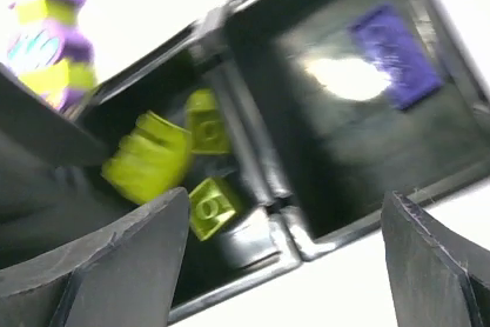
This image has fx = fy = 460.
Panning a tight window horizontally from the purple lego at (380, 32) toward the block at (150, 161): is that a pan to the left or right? left
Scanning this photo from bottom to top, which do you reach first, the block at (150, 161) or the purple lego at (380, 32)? the block
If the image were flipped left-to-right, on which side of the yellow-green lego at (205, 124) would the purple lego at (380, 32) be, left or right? left
